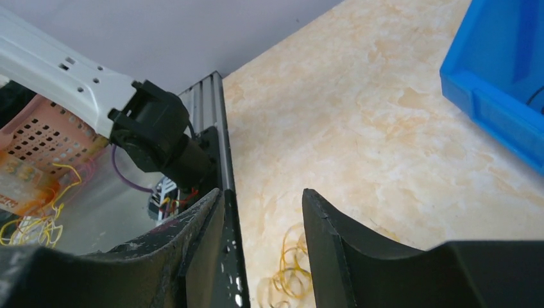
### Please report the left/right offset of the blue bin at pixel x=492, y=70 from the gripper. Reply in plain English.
Relative to the jaws, the side-to-side position of the blue bin at pixel x=492, y=70 is 19.9 centimetres right.

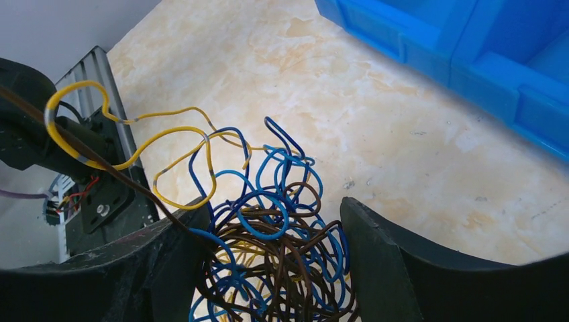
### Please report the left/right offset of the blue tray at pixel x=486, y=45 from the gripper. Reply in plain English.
Relative to the jaws, the side-to-side position of the blue tray at pixel x=486, y=45 is 11.4 centimetres right.

